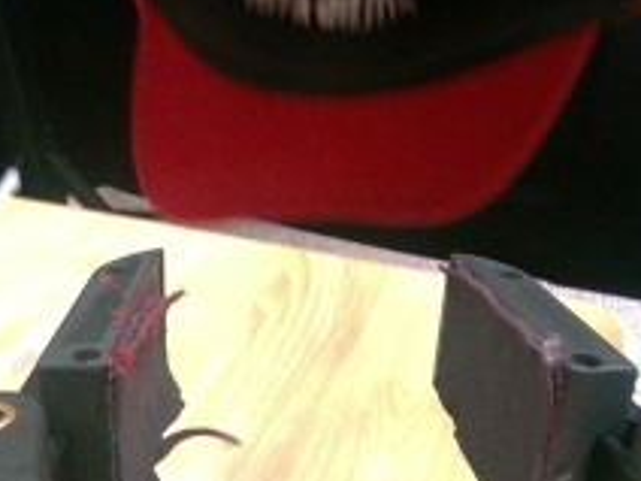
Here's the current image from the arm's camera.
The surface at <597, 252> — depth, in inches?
approx. 50.3 in
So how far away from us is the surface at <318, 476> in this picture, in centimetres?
approx. 35.9 cm
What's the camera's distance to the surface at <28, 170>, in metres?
approx. 1.532 m
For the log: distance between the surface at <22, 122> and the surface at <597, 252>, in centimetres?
approx. 123.8 cm
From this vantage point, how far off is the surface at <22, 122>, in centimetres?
approx. 145.6 cm
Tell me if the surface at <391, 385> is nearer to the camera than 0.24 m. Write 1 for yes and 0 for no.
0
